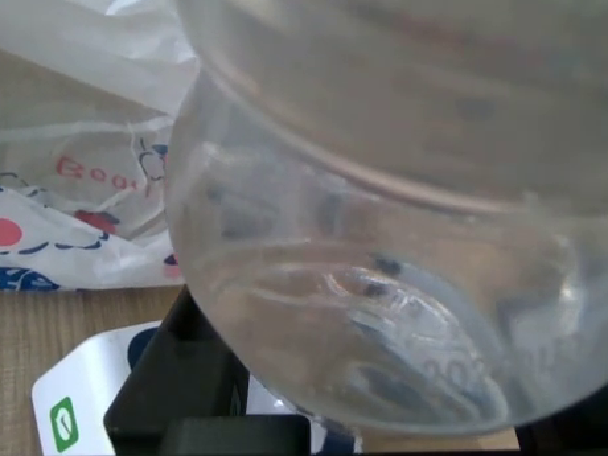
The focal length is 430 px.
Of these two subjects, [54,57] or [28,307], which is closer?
[28,307]

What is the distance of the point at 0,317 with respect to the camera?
0.205 meters

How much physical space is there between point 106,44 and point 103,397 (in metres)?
0.250

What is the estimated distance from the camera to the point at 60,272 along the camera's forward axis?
198mm

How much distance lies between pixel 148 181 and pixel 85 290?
120 millimetres

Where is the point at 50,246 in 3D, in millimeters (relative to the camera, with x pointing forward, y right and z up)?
(185, -106, -8)

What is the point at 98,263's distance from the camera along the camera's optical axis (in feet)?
0.653

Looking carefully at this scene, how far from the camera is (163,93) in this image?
0.342 meters

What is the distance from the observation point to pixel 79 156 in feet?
0.952

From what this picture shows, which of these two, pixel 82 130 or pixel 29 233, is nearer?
pixel 29 233

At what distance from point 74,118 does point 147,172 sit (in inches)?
2.29

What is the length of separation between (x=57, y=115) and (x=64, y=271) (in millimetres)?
145

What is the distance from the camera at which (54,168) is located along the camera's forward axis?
27.2cm

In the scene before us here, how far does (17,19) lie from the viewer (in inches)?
10.89

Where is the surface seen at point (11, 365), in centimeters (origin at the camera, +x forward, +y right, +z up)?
(19.6, -13.0, -6.1)

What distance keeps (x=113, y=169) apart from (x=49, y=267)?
0.411 feet

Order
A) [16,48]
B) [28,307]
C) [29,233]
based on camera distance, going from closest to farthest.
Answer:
[29,233] < [28,307] < [16,48]

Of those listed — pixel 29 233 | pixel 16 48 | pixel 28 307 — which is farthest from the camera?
pixel 16 48

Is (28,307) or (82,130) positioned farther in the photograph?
(82,130)

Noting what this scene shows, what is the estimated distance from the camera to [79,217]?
0.258 meters

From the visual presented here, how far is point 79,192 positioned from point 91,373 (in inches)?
5.49

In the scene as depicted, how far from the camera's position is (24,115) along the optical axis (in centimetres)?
27.7

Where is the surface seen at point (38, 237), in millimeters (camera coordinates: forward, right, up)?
(180, -108, -4)
